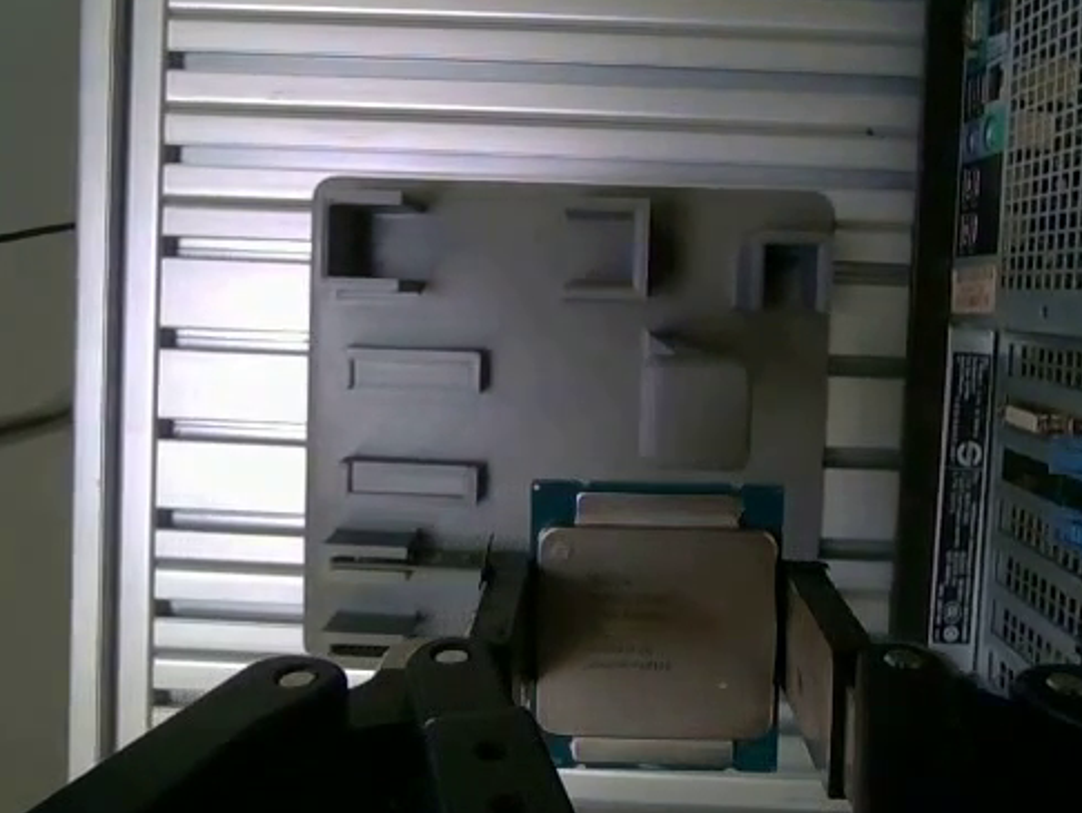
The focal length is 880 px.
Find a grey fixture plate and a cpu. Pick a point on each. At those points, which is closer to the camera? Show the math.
Grey fixture plate: at (544, 339), depth ≈ 36.8 cm
Cpu: at (655, 627), depth ≈ 15.6 cm
Comparison: 15.6 < 36.8
Closer to the camera: cpu
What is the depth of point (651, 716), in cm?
15.7
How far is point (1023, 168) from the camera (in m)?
0.296
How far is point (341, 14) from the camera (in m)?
0.372
